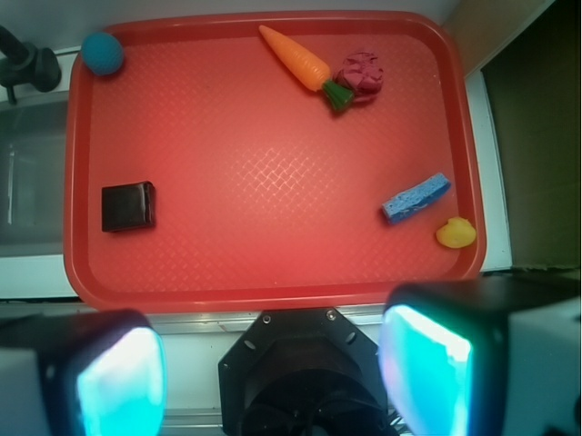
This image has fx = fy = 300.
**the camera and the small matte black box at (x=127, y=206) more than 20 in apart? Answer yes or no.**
No

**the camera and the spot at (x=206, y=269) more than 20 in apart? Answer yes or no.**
No

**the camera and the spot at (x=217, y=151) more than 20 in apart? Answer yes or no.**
No

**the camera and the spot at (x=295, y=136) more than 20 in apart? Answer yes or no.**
No

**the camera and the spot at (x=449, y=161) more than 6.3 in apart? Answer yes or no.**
Yes

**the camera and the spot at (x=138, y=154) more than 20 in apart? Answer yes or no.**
No

